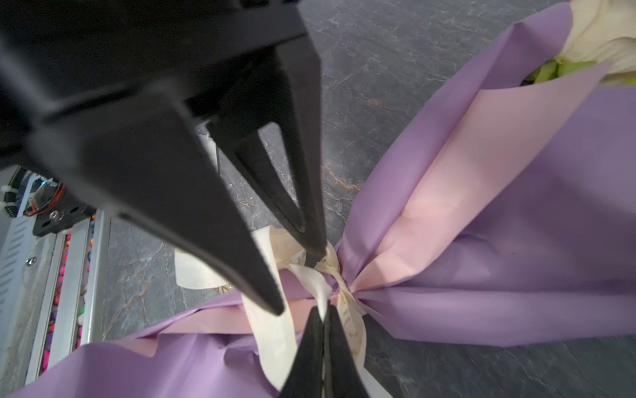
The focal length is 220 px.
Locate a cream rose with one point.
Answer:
(599, 31)

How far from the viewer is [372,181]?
167 millimetres

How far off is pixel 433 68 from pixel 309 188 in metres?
0.280

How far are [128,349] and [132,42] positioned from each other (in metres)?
0.126

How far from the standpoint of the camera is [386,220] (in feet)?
0.473

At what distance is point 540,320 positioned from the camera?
0.099 m

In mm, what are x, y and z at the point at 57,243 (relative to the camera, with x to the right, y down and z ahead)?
(-310, 58, 262)

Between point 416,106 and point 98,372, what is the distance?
1.022ft

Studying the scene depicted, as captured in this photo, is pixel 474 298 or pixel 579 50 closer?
pixel 474 298

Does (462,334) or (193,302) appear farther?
(193,302)

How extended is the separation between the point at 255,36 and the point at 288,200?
0.068 meters

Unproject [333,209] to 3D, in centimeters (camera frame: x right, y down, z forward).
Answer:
(1.2, 1.6, 21.6)

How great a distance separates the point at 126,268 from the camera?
229 millimetres

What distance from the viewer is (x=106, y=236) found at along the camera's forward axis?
0.254 meters

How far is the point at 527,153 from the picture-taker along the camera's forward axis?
0.096m

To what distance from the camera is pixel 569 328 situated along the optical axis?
9.6 cm

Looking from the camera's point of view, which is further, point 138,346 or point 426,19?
point 426,19

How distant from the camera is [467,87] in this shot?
0.509 ft

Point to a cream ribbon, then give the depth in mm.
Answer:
[272,331], 110 mm
